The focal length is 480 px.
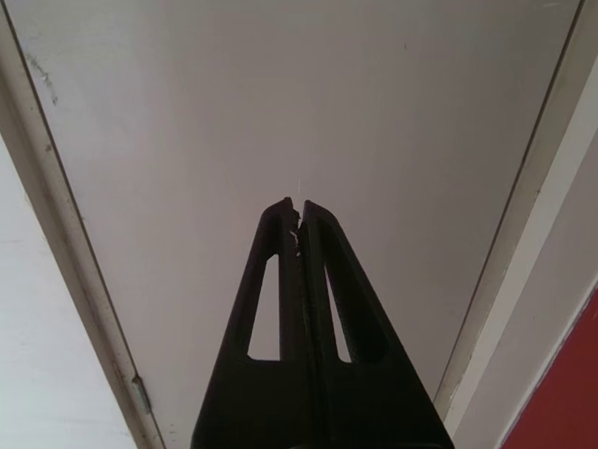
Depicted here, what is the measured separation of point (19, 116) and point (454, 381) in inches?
29.18

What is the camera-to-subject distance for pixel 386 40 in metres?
0.458

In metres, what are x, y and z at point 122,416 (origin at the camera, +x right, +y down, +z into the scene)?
(-0.303, 0.328, 0.785)

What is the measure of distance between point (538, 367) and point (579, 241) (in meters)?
0.246

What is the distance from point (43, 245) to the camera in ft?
1.766

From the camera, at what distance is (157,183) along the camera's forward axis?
1.746 ft

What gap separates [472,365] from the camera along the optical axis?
76.4 cm

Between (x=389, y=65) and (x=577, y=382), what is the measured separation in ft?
1.625

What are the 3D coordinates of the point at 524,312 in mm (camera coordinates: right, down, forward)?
(293, 116, 653)

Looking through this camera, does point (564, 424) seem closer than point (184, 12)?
No

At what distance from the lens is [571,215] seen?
55.5 centimetres

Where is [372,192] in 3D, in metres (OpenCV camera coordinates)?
(0.083, -0.036, 0.563)

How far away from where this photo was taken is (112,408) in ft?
2.532

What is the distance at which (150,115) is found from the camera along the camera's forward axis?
481 mm

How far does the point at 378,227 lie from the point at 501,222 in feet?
0.493

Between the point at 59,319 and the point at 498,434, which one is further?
the point at 498,434

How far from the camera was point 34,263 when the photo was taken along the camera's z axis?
0.556 m

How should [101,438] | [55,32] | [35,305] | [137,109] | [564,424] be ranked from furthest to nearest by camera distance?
[101,438] → [564,424] → [35,305] → [137,109] → [55,32]

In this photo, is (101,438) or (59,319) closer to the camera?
(59,319)

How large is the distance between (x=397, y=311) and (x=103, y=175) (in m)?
0.439

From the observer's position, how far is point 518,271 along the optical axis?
24.80 inches

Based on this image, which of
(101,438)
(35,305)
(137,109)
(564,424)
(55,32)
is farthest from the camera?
(101,438)
